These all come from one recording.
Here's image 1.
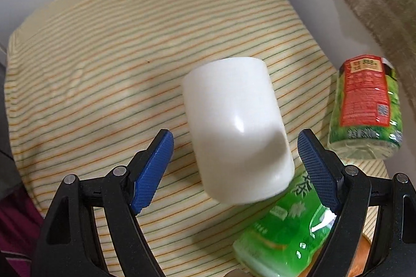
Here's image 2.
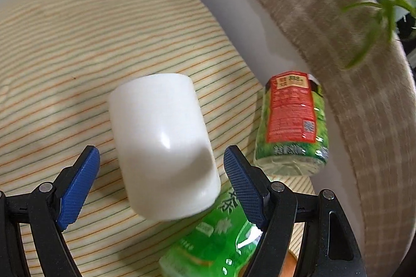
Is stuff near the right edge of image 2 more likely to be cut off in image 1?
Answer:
yes
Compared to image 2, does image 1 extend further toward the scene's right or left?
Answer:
left
